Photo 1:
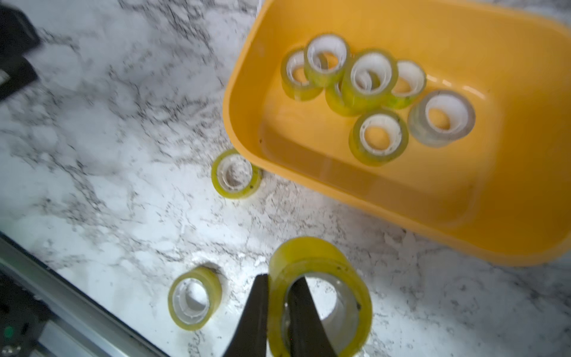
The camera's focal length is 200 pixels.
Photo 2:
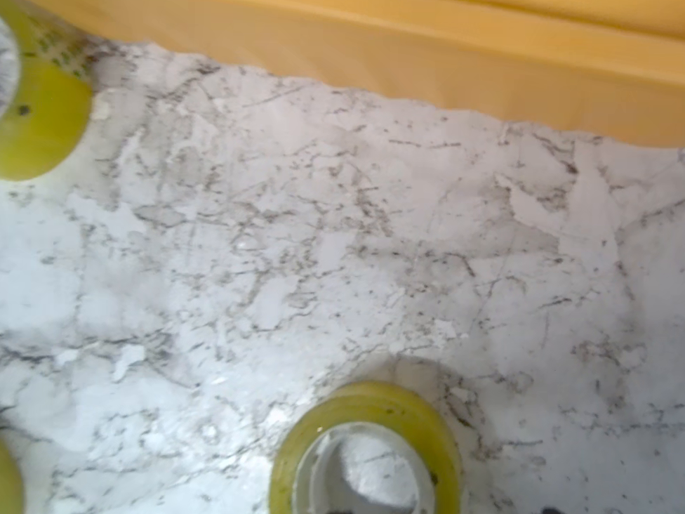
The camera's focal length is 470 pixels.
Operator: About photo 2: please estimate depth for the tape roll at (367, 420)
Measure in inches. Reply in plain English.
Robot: Maybe 4.8 inches.
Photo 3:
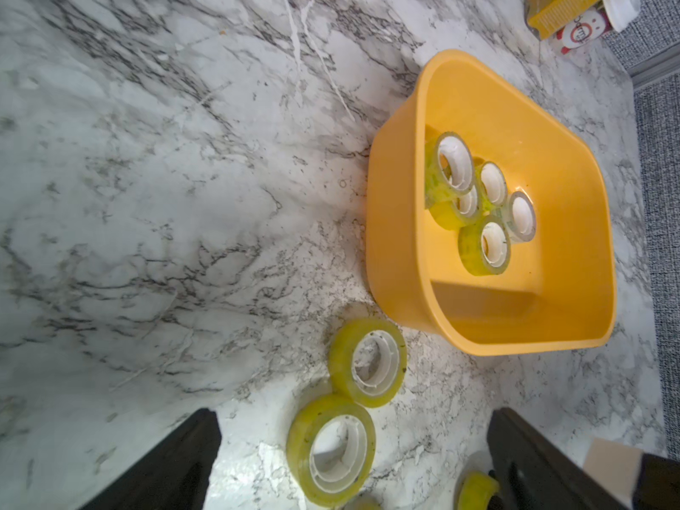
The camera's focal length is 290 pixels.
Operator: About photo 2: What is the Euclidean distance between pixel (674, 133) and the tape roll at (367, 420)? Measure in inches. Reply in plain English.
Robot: Around 4.0 inches, point to point.
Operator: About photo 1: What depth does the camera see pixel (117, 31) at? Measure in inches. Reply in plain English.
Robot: 10.7 inches from the camera.
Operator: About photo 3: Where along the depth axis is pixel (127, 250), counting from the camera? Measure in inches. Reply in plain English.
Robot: 5.0 inches or so.
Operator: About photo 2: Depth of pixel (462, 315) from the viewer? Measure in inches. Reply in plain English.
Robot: Estimated at 5.1 inches.
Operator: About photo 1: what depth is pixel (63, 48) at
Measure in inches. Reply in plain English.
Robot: I'd estimate 10.9 inches.
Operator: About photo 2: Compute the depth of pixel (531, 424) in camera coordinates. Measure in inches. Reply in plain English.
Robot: Approximately 4.8 inches.
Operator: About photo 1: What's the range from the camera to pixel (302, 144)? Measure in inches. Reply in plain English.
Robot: Estimated at 8.3 inches.
